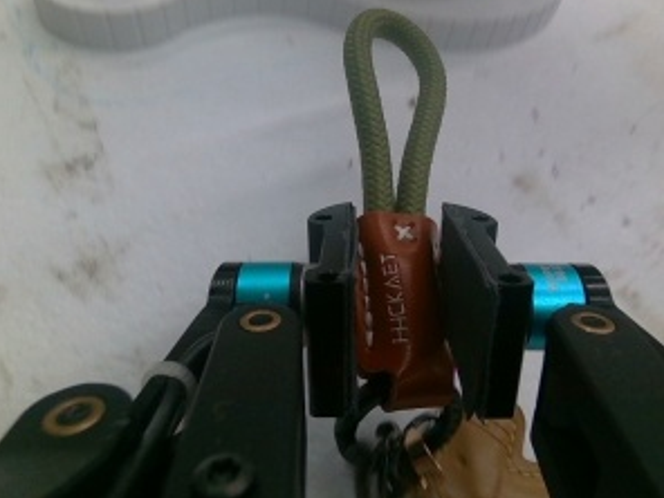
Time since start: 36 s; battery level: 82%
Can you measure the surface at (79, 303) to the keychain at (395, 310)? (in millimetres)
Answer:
87 mm
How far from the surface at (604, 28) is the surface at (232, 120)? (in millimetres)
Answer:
197 mm
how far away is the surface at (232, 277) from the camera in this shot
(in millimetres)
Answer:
88 mm
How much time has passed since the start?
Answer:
36 seconds have passed since the start.
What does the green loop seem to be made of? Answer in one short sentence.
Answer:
It seems to be made of braided cord.
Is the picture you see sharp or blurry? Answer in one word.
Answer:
Blurry
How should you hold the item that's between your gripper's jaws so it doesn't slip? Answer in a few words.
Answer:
Firmly, by its flat leather part
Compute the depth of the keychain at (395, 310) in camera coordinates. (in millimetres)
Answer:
96 mm
